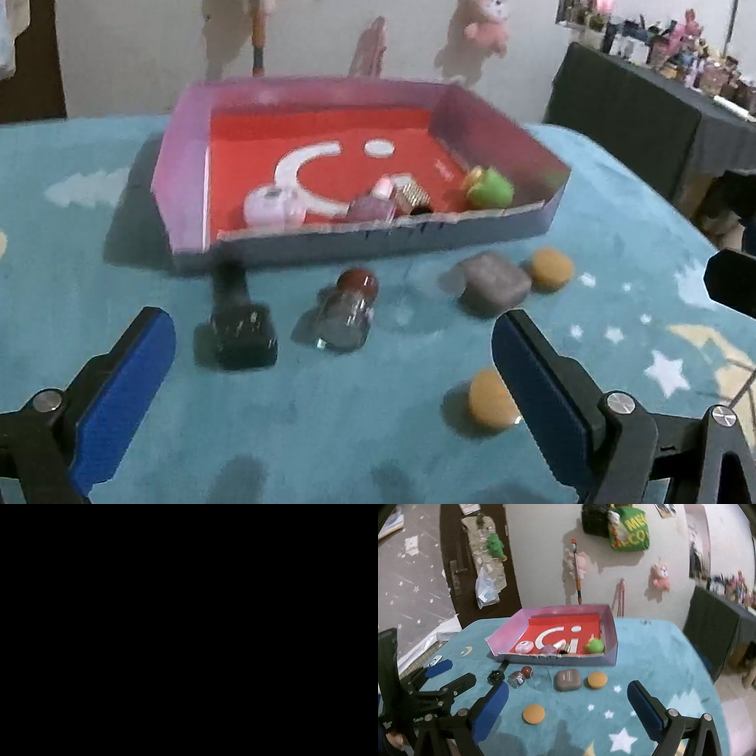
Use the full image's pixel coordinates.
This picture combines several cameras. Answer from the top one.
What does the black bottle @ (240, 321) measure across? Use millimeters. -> I'd estimate 35 millimeters.
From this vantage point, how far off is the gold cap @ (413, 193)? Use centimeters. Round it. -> It's about 34 centimeters away.
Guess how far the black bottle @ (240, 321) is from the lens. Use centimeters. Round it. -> I'd say 22 centimeters.
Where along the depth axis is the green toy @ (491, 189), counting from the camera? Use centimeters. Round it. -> 34 centimeters, roughly.
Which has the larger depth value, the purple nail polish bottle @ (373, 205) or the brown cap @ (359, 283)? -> It would be the purple nail polish bottle.
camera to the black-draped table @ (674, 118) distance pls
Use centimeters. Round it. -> Maybe 89 centimeters.
